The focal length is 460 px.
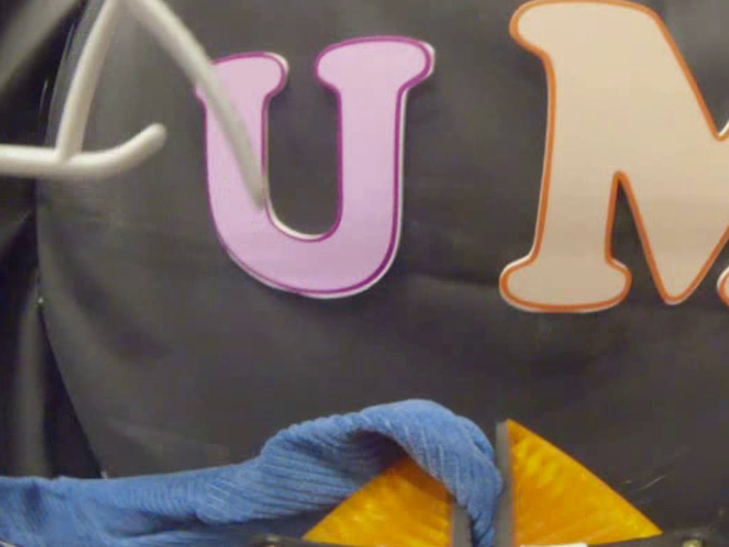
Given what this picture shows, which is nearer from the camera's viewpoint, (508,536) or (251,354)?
(508,536)

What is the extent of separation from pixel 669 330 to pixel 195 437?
1.746 ft

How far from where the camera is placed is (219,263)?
0.477 m

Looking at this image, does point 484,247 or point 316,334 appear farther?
point 316,334

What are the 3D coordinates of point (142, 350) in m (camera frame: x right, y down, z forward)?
(-0.289, 0.111, 0.512)

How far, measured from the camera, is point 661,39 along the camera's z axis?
0.764 ft

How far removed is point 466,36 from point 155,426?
606 millimetres

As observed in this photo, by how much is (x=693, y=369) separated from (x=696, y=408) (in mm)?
48

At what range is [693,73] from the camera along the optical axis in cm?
24.6

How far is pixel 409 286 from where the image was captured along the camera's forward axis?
0.395 m

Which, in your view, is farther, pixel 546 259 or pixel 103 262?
pixel 103 262

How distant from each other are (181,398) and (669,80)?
0.615m

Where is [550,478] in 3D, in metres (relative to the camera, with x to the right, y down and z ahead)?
(0.044, 0.061, 0.097)

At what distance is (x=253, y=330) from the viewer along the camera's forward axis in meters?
0.461

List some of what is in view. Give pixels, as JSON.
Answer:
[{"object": "garment", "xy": [363, 455]}]

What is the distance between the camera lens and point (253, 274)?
46.1 centimetres

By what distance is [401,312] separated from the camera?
402 mm

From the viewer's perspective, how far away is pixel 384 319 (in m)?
0.410
